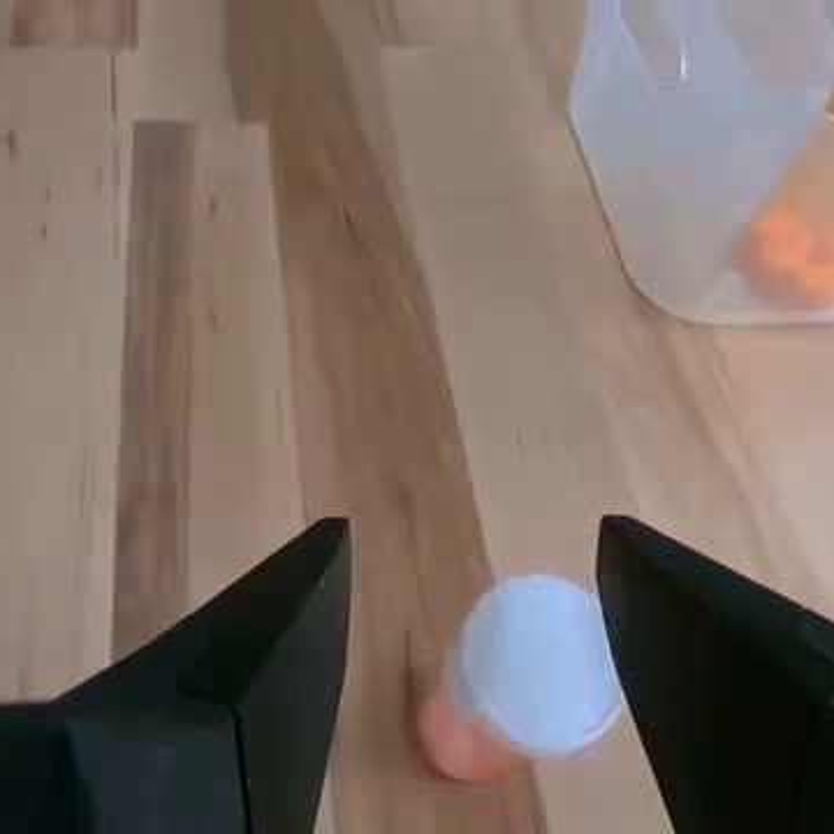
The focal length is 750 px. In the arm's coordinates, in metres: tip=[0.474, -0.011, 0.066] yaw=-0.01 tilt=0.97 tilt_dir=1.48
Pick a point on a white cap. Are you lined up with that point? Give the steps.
White cap: at (533, 679)
Where the gripper would land if it went straight down: (427, 674)
Offset right in the image ≈ 0.007 m
Offset up in the image ≈ -0.016 m
Image right, in the arm's axes = (cos(yaw), sin(yaw)) = (cos(-0.01), sin(-0.01)) = (1.000, -0.010)
Image up, in the arm's axes = (-sin(yaw), cos(yaw)) = (0.010, 1.000)
Move = offset right × image right + offset up × image up = 0.007 × (1.000, -0.010) + (-0.016) × (0.010, 1.000) = (0.007, -0.016) m
New position = tip + move = (0.474, -0.011) + (0.007, -0.016) = (0.481, -0.027) m
Distance to move = √(0.007² + (-0.016)²) = 0.017 m
Lined up (within 0.02 m)? 0.017 < 0.02, so yes
